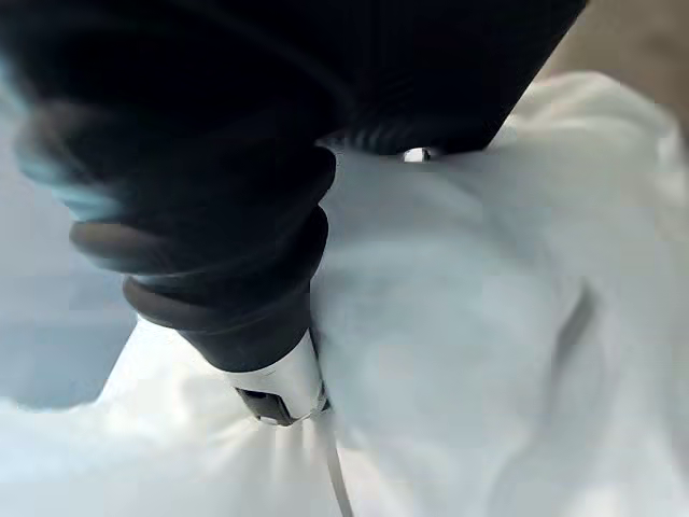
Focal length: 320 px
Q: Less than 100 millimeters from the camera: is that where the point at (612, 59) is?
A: No.
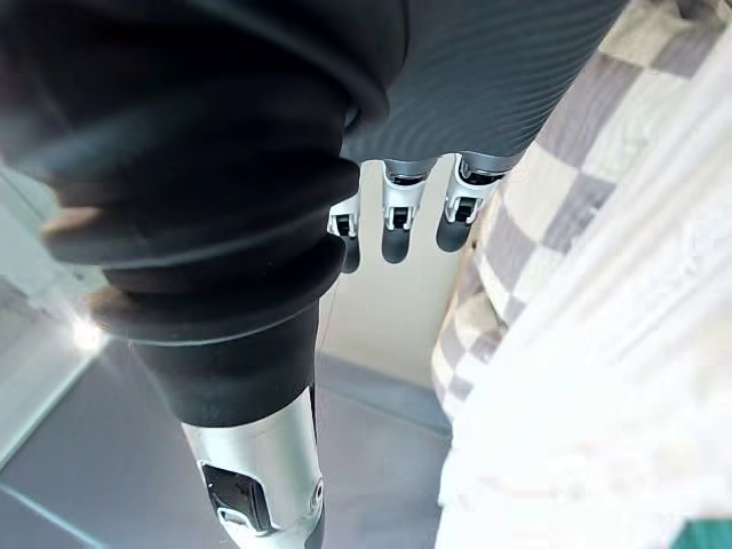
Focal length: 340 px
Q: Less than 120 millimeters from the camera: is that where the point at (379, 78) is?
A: Yes.
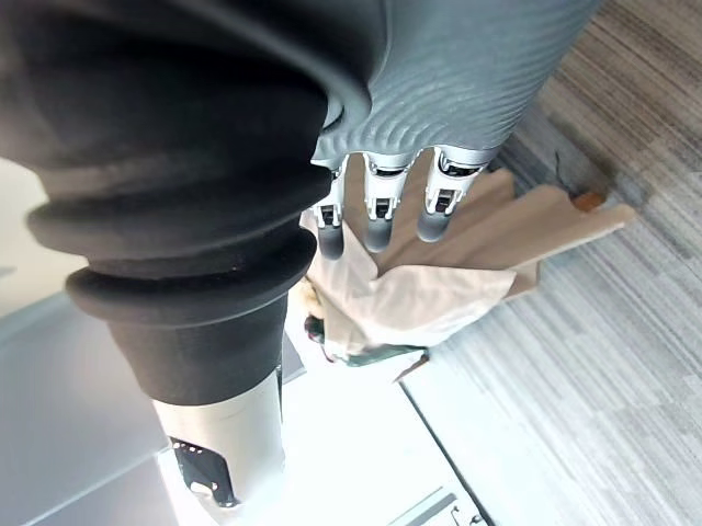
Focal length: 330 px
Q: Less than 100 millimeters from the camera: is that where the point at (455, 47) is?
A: Yes.
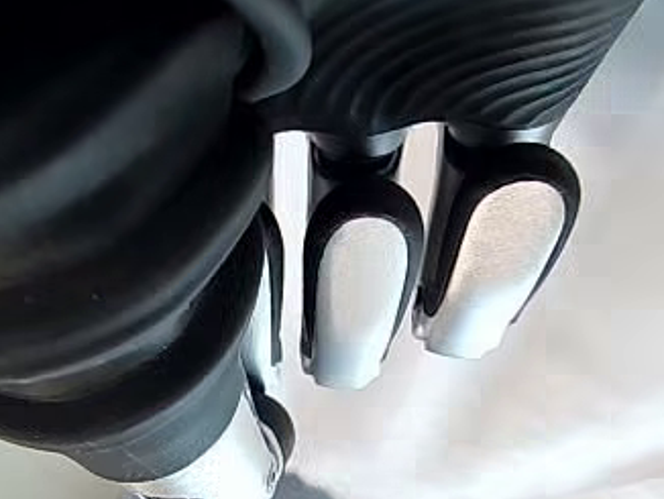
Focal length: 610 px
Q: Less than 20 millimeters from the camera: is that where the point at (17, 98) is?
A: No.
